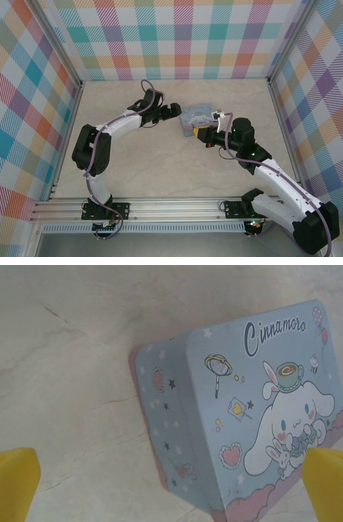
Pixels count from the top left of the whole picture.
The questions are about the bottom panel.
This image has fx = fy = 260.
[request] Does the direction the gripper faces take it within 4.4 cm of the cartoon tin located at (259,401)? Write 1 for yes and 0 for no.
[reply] 0
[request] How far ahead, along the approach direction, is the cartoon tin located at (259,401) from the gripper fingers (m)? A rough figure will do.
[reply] 0.08
